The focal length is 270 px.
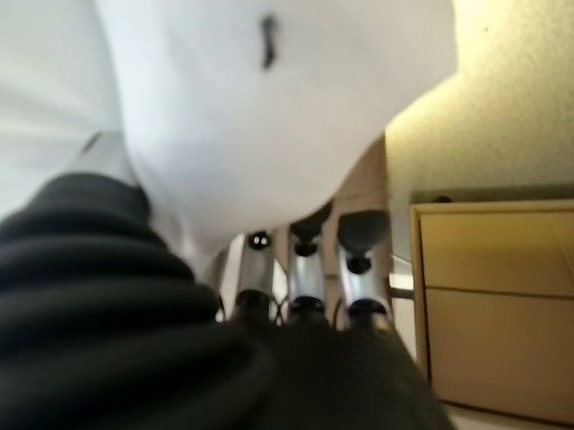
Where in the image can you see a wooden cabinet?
(494, 304)

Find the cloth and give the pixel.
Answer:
(269, 116)

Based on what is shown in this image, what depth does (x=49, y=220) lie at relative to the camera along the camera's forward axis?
0.202 feet
